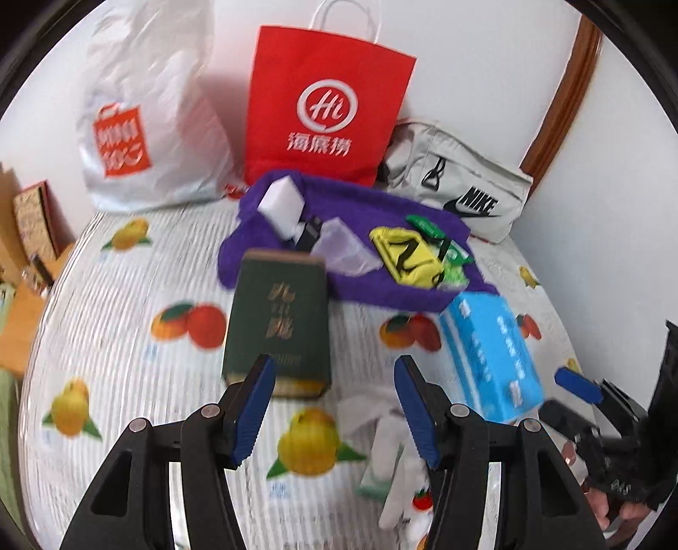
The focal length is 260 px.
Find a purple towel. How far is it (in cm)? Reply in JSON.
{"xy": [373, 291], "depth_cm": 28.6}
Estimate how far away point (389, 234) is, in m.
0.355
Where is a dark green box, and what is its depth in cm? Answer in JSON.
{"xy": [278, 321], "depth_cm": 19.2}
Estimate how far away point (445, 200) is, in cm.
42.4
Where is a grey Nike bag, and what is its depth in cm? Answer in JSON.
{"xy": [461, 190], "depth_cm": 40.5}
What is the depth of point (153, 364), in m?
0.198
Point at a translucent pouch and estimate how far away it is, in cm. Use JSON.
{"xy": [345, 250], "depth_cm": 33.6}
